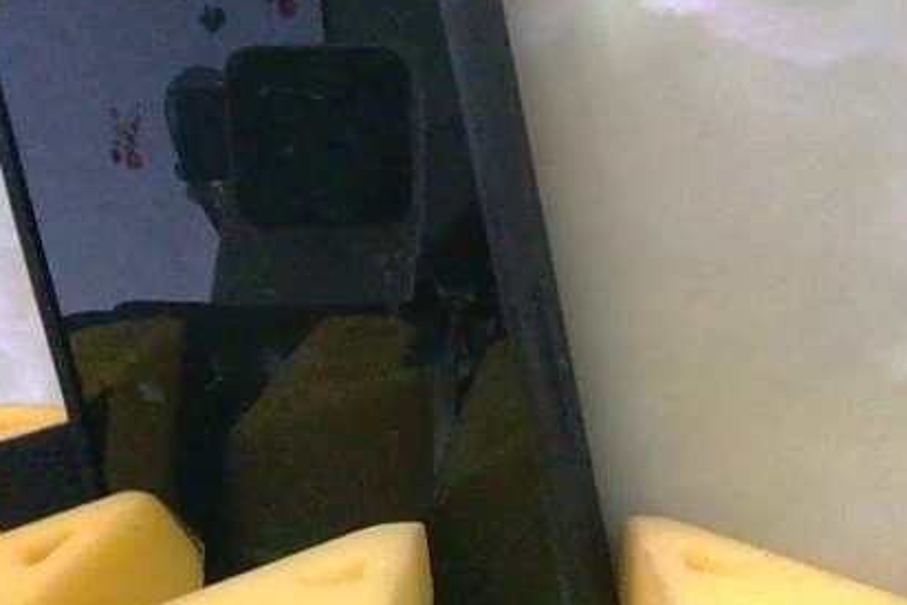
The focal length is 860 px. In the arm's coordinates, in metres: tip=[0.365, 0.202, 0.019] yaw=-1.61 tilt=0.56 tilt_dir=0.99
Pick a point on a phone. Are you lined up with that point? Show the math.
Phone: pixel (247, 69)
Where the gripper would land: (526, 559)
Gap right in the picture ≈ -0.028 m
Gap up in the picture ≈ 0.053 m
Picture right, in the arm's axes = (cos(yaw), sin(yaw)) = (cos(-1.61), sin(-1.61)) = (-0.039, -0.999)
Picture up, in the arm's axes = (-sin(yaw), cos(yaw)) = (0.999, -0.039)
Move = gap right × picture right + gap up × picture up = -0.028 × (-0.039, -0.999) + 0.053 × (0.999, -0.039) = (0.054, 0.026) m
Goal = tip + move = (0.365, 0.202) + (0.054, 0.026) = (0.419, 0.228) m
Distance to move = √(0.054² + 0.026²) = 0.060 m
Lined up (within 0.02 m)? 0.060 ≥ 0.02, so no
